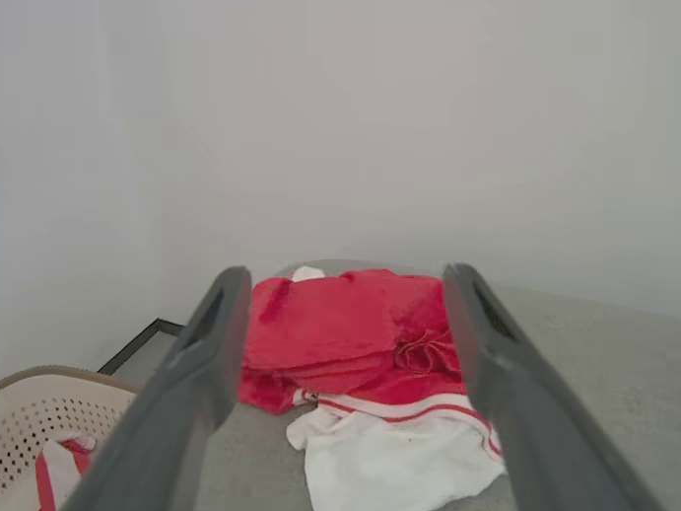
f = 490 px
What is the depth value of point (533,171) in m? ~0.563 m.
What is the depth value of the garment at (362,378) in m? ~0.331 m.
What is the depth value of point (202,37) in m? ~0.624 m.
